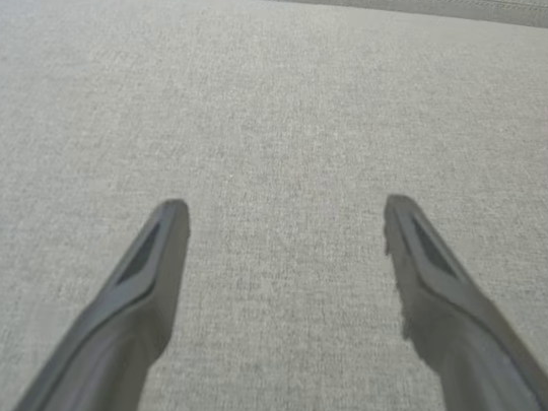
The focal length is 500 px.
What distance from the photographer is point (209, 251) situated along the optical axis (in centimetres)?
20.2

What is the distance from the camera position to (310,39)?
34.5 cm

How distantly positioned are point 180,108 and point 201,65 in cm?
5.0

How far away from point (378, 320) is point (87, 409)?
0.138 m

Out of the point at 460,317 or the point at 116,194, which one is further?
the point at 116,194

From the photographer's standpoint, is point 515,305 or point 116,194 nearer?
point 515,305

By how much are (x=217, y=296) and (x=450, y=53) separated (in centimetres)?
25.6

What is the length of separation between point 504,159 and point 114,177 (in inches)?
7.64

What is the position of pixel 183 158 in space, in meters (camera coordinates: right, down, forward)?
(-0.044, -0.023, 0.239)

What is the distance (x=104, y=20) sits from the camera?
351mm

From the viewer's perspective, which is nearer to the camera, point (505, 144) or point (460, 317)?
point (460, 317)

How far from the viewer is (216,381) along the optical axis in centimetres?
16.9

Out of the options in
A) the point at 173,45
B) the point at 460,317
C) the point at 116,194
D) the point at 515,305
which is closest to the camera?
the point at 460,317

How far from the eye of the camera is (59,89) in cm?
27.9

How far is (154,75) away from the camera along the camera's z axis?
29.2cm

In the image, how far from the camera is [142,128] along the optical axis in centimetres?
25.4

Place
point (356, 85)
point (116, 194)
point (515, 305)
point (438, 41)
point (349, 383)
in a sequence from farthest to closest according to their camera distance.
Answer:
point (438, 41) → point (356, 85) → point (116, 194) → point (515, 305) → point (349, 383)

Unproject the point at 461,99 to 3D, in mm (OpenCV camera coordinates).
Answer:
(113, -64, 292)

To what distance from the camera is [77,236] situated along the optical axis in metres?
0.204

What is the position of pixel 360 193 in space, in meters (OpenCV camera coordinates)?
(0.040, -0.006, 0.229)

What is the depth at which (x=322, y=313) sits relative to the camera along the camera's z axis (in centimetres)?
18.7

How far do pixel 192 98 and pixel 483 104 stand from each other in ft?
0.563

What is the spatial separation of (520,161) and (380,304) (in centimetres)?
12.2
